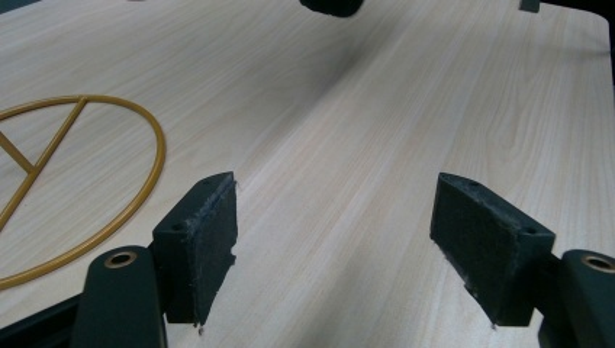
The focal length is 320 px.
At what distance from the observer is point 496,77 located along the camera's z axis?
0.945ft

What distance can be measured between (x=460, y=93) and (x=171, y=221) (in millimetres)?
269

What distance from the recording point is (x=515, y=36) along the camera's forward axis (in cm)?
33.8

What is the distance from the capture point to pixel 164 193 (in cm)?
19.9

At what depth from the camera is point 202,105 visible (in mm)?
255

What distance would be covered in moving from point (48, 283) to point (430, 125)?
0.261 metres

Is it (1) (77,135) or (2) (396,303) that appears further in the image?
(1) (77,135)

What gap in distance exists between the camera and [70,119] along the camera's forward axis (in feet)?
0.790

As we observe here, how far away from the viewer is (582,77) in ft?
0.952

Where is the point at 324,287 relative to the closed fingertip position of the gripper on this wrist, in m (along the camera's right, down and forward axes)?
(-0.001, 0.051, 0.048)

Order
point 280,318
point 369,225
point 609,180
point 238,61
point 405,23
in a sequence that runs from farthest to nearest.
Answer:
point 405,23 > point 238,61 > point 609,180 > point 369,225 > point 280,318

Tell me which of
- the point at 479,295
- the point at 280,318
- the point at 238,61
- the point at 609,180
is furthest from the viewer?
the point at 238,61

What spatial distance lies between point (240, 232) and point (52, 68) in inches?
10.13

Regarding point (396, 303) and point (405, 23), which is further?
point (405, 23)

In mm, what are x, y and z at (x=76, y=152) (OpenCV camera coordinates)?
(-163, -15, 220)

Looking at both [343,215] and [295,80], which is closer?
[343,215]

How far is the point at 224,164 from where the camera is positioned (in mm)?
215

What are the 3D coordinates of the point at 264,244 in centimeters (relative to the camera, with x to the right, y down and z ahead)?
(-2.4, 3.9, 17.7)

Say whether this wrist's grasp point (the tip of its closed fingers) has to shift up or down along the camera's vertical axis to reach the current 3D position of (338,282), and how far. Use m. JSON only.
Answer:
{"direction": "down", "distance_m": 0.049}

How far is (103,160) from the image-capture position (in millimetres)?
216

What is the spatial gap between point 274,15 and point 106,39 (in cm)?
18.0

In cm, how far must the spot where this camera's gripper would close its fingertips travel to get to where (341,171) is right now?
10.0

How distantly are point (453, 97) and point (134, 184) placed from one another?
0.836ft

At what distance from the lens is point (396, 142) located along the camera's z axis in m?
0.231

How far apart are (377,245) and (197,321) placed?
123mm

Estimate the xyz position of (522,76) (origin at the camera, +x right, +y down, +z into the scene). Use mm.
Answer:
(200, -91, 290)

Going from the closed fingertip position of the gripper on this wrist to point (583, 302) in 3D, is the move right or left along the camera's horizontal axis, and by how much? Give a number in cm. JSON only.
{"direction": "right", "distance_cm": 3.9}
